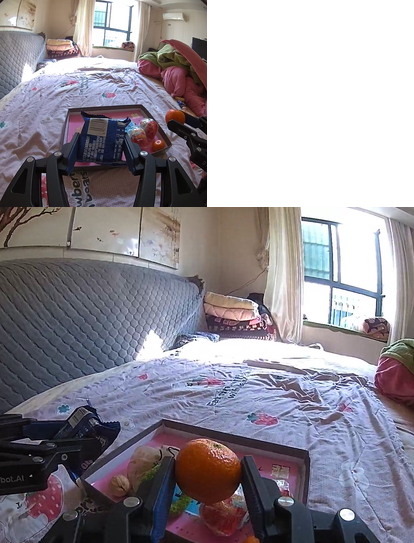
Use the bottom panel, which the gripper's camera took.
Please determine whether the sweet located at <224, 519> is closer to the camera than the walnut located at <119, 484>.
yes
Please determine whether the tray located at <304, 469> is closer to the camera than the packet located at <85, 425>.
no
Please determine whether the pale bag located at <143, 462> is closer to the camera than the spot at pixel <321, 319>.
yes
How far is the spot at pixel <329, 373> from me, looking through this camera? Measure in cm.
80.3 centimetres
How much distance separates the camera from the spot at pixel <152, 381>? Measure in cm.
71.2 centimetres
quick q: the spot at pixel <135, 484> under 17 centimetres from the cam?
no
